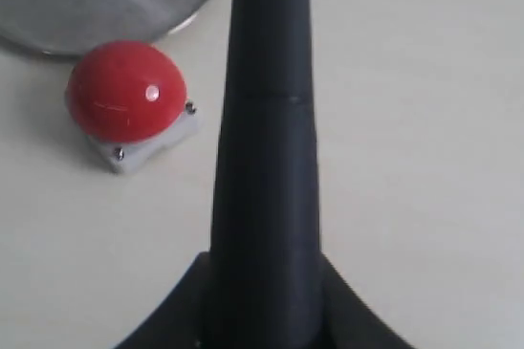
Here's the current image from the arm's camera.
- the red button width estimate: 8.8 centimeters
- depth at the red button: 34.5 centimeters
